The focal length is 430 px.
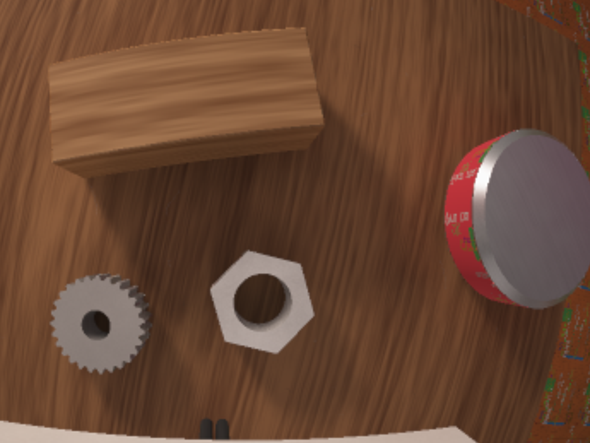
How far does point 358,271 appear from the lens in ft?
0.664

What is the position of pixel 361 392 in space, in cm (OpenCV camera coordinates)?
(3.5, 8.2, 19.9)

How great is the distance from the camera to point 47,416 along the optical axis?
173 millimetres

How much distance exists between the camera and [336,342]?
0.199 m

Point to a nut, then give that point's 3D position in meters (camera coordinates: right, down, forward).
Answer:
(264, 330), at (-0.012, 0.045, 0.176)

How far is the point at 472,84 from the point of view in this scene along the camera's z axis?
8.67 inches

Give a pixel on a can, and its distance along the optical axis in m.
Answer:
[522,219], 0.180 m

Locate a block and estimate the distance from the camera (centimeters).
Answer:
(185, 101), 15.5 centimeters

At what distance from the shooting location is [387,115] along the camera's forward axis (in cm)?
21.0

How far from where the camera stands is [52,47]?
0.186 meters

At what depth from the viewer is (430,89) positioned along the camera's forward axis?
215 millimetres

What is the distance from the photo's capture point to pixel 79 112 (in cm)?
14.8

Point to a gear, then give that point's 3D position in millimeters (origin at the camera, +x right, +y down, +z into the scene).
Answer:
(86, 330), at (-89, 47, 167)
